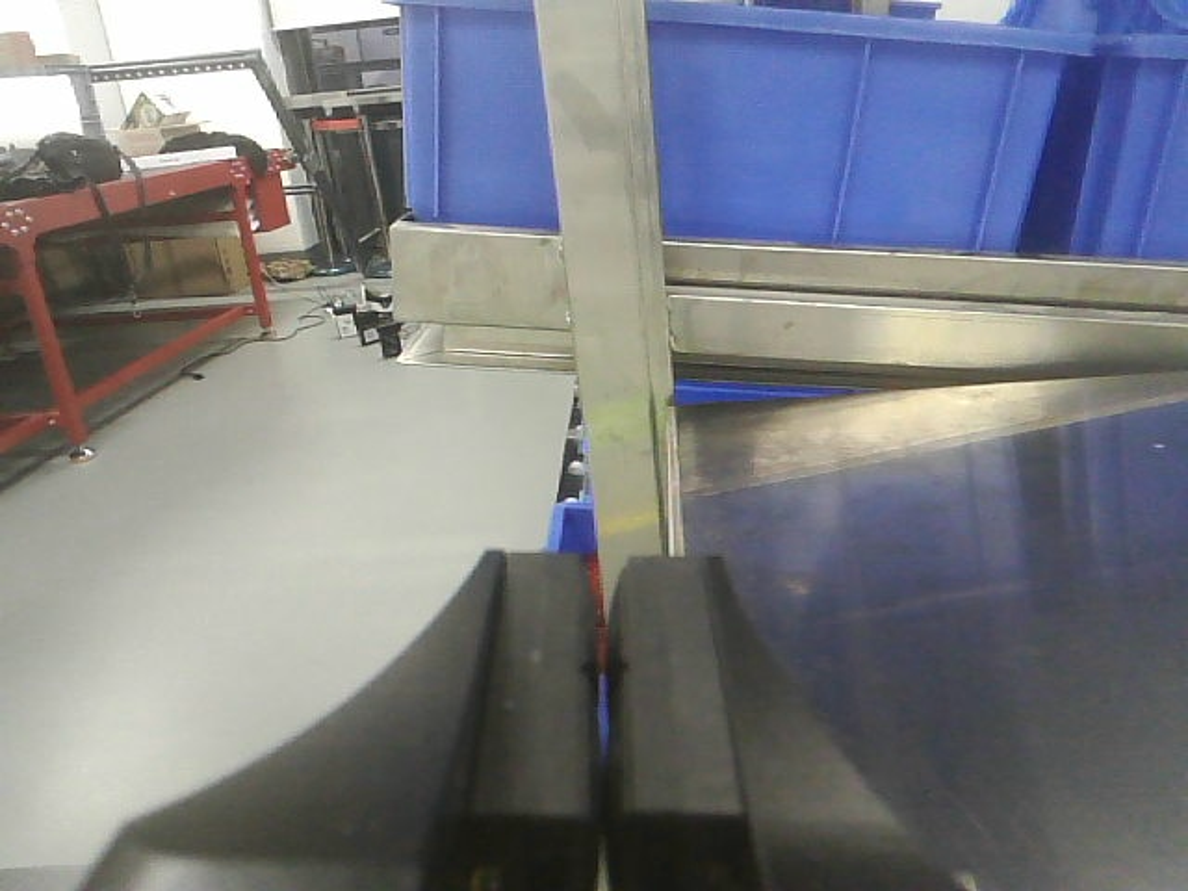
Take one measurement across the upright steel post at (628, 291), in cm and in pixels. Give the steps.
Real size ≈ 6.0 cm
Endpoints: (570, 297), (662, 289)
Size in the image = √((662 − 570)² + (297 − 289)²) = 92 px
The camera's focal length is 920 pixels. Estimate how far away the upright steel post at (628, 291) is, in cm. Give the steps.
Depth = focal length × real size ÷ size in the image = 920 × 6.0 ÷ 92 = 60.0 cm
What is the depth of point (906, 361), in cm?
61.9
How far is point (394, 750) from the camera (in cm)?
7.4
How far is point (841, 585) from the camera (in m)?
0.384
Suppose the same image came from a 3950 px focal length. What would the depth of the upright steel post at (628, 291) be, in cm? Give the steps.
Depth = focal length × real size ÷ size in the image = 3950 × 6.0 ÷ 92 = 257.6 cm
